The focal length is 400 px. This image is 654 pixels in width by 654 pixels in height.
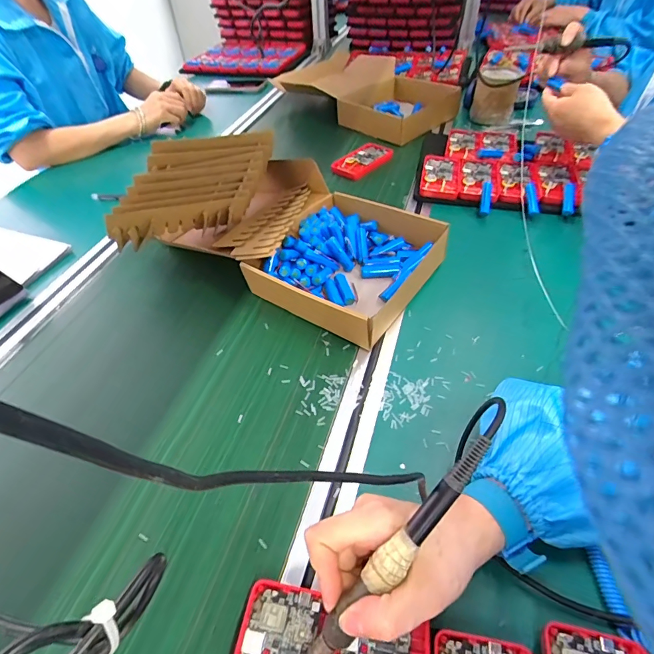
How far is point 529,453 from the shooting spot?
293 mm

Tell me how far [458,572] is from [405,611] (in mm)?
45

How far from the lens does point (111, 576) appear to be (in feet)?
1.031

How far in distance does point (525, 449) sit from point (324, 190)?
46.5cm

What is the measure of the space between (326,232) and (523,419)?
35.3 cm

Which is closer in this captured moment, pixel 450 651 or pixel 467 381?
pixel 450 651

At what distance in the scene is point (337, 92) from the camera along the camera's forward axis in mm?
1119

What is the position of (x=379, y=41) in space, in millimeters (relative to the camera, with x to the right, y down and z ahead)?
(189, -1020, 1429)

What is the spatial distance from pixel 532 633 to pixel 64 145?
110.8 centimetres

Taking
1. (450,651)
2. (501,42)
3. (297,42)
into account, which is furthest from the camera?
(297,42)

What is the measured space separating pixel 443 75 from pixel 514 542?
1.097 m

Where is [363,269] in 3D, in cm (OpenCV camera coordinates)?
(4.9, -7.7, 53.8)

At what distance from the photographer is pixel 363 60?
1.077m

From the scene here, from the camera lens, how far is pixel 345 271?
1.831 ft

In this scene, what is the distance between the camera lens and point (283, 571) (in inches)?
12.69

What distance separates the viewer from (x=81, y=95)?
1.003 meters

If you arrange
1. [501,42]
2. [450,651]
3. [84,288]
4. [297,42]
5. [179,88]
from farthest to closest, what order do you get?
[297,42] > [501,42] > [179,88] > [84,288] > [450,651]

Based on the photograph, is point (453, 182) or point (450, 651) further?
point (453, 182)

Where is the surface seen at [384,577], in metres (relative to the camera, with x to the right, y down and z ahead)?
(0.033, 0.143, 0.229)

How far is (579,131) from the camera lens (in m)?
0.554

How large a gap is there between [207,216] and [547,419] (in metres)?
0.475

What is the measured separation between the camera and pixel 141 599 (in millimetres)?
167

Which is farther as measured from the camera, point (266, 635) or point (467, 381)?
point (467, 381)
